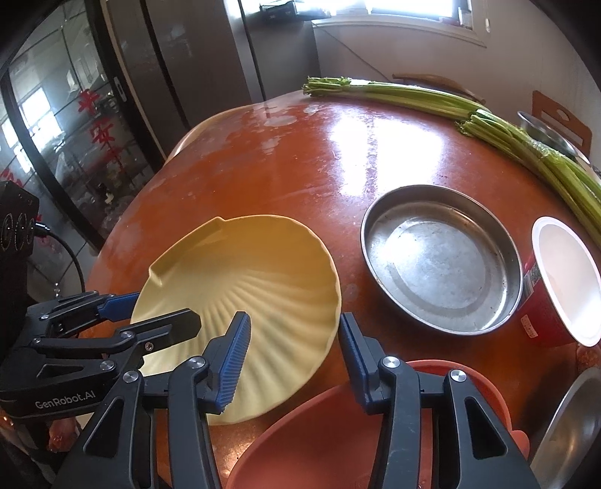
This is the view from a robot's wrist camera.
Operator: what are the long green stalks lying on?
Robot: the reddish-brown table
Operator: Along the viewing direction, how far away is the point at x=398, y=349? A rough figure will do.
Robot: 13 cm
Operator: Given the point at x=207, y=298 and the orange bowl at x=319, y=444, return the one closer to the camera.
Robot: The orange bowl at x=319, y=444
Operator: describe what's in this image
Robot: Black gripper jaws with blue pads reach over a glossy reddish-brown table holding a yellow shell-shaped plate, metal dishes, a reddish plastic container, a red and white cup and long green stalks.
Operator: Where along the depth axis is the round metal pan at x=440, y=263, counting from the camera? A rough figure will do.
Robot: 15 cm
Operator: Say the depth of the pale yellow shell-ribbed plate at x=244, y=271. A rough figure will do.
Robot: 17 cm
